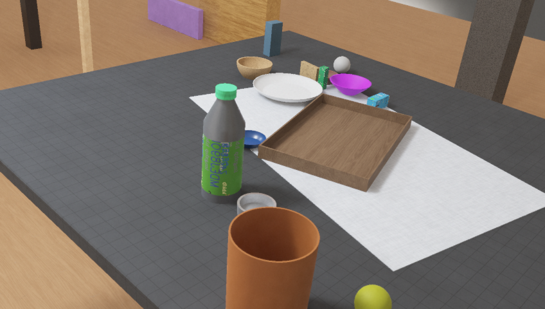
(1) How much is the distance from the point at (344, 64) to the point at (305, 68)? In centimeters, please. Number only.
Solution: 12
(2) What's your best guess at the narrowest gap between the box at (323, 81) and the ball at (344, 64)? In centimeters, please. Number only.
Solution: 11
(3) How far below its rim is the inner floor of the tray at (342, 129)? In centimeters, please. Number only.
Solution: 2
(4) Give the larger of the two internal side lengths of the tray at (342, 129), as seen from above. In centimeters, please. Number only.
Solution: 29
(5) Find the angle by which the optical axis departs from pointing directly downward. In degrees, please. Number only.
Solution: 62
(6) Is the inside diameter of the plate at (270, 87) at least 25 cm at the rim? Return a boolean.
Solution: False
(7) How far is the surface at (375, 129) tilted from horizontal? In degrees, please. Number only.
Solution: 0
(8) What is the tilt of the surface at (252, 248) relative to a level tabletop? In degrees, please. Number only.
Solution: 89
